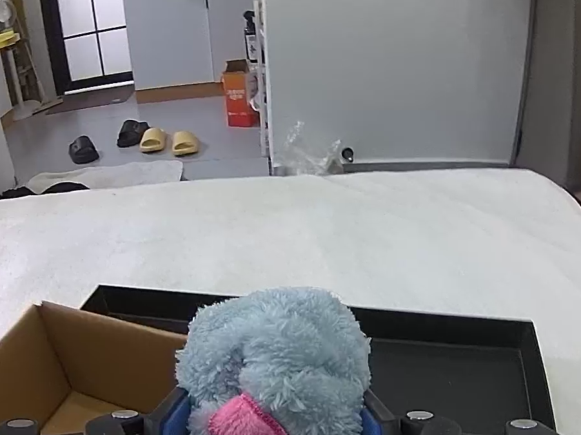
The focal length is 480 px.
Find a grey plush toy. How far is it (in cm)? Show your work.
Location: (272, 368)
Opposite edges: (191, 406), (361, 406)
Size in the image = 361 - 191 = 170 px
Physical size ~ 4.2 cm
Depth = focal length * physical size / size in the image = 480 * 4.2 / 170 = 11.9 cm
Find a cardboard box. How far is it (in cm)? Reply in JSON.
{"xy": [64, 368], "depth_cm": 33.5}
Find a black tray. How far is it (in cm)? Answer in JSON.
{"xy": [476, 371], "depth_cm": 35.4}
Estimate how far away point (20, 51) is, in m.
2.46
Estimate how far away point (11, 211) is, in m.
0.65
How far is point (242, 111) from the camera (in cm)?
199.0
